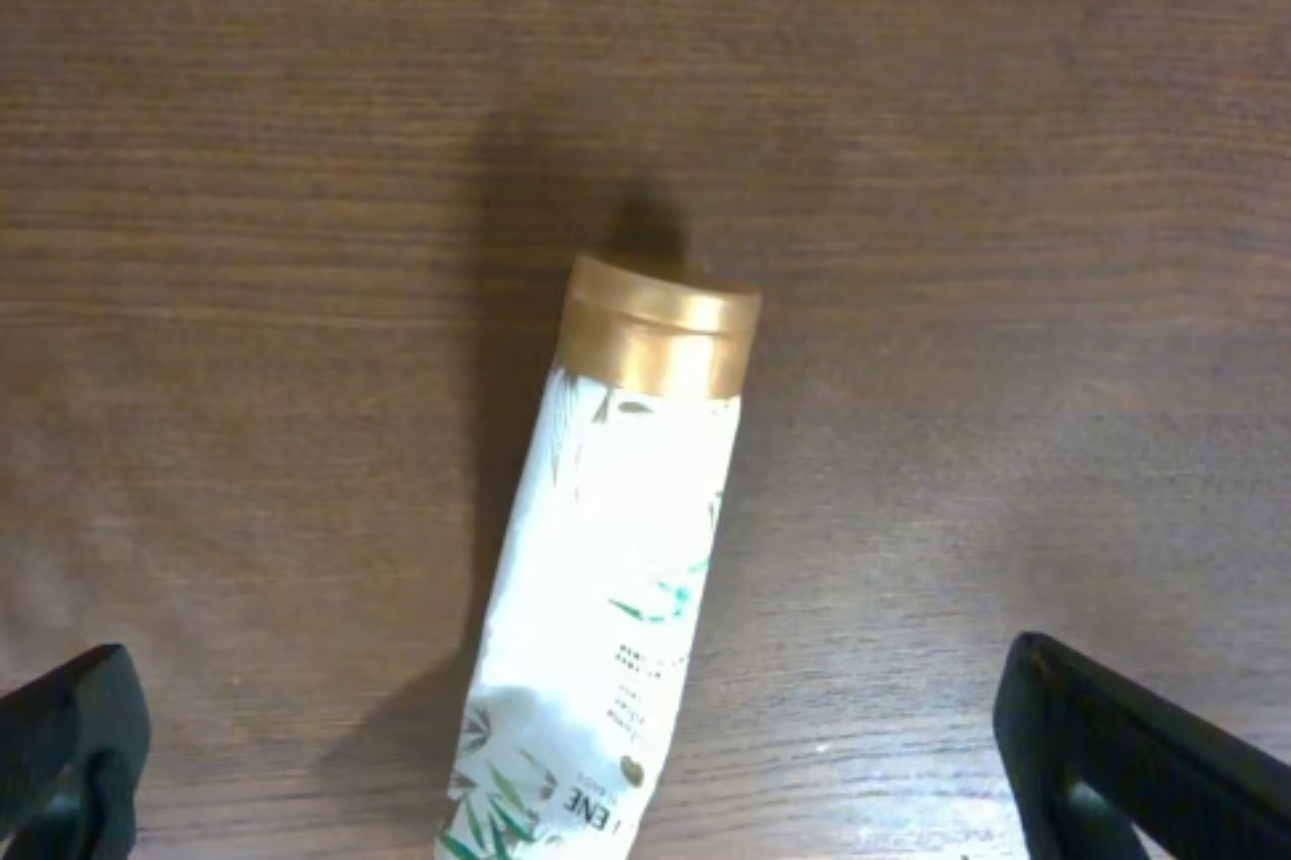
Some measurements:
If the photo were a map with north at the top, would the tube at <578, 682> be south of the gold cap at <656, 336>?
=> Yes.
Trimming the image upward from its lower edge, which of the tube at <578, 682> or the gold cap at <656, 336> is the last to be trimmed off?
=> The gold cap.
